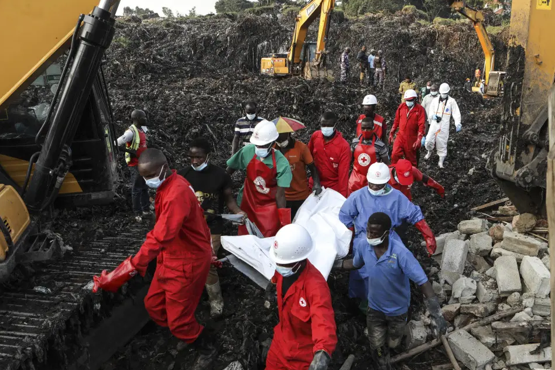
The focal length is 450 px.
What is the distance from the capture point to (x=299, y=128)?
573 cm

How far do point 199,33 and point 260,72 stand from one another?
6420mm

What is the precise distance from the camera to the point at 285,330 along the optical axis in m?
3.24

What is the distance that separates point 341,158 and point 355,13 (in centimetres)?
3167

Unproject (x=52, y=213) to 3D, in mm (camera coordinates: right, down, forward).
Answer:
(-2632, 332, 5461)

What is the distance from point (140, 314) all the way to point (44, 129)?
2.00 meters

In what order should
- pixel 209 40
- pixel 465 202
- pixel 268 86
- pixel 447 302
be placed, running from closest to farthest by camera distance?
pixel 447 302 < pixel 465 202 < pixel 268 86 < pixel 209 40

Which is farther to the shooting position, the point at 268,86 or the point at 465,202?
the point at 268,86

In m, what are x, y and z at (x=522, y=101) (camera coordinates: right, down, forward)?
(2.67, -0.91, 4.82)

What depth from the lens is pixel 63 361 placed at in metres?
3.60

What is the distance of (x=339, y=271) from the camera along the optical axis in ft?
15.7

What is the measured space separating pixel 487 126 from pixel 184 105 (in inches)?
337

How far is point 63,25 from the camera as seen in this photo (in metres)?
3.85

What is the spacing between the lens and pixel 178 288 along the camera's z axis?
3805 mm

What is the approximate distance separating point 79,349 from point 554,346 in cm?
342

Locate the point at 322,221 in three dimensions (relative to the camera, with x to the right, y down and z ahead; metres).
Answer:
(0.50, 0.40, 5.01)

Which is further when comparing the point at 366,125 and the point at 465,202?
the point at 465,202

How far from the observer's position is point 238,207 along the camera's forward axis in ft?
15.8

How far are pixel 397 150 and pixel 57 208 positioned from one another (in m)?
5.18

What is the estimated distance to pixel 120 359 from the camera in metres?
4.14

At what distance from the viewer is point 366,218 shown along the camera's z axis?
4.26 meters

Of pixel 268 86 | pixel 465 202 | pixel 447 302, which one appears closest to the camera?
pixel 447 302

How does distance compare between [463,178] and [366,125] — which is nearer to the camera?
[366,125]
